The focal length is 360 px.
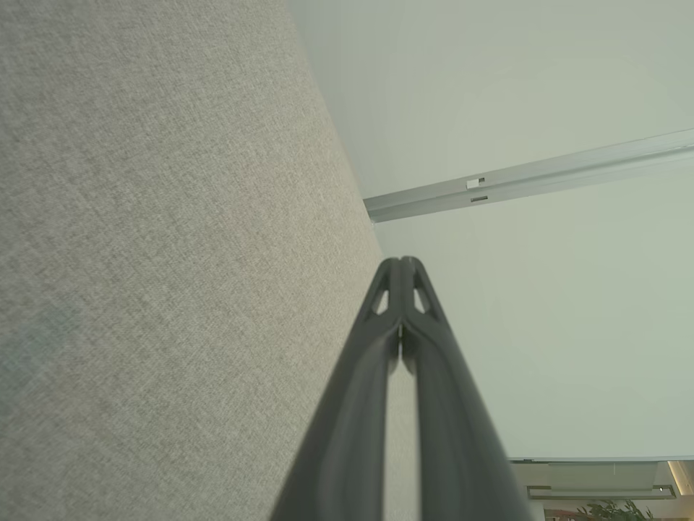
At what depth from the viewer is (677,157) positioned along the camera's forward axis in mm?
517

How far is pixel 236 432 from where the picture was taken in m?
0.19

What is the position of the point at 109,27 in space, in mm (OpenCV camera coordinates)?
(-102, -101, 156)

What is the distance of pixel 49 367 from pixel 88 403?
0.75 inches

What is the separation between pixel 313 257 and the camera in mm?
281

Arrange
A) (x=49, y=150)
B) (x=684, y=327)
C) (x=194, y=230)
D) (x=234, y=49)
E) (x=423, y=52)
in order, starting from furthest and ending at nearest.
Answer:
(x=684, y=327)
(x=423, y=52)
(x=234, y=49)
(x=194, y=230)
(x=49, y=150)

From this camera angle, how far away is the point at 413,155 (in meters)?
0.66

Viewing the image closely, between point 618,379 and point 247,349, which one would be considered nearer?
point 247,349

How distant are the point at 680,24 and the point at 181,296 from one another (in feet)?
2.26

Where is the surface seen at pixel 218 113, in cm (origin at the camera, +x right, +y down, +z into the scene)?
(-7.3, -8.5, 21.0)

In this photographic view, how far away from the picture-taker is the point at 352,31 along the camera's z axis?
0.56 meters

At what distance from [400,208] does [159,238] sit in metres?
0.62

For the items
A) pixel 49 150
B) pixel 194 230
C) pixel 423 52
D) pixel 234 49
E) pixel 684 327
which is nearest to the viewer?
pixel 49 150

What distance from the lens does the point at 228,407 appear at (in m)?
0.19

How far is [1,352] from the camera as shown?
0.12 metres

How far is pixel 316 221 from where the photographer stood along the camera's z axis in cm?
29.6

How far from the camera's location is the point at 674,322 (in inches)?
27.77

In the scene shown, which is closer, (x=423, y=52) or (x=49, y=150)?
(x=49, y=150)

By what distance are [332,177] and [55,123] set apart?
0.750ft

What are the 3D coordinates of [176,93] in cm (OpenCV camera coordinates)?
(-8.6, -8.4, 18.4)

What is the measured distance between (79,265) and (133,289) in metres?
0.02

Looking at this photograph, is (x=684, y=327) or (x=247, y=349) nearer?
(x=247, y=349)

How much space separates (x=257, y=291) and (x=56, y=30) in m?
0.14
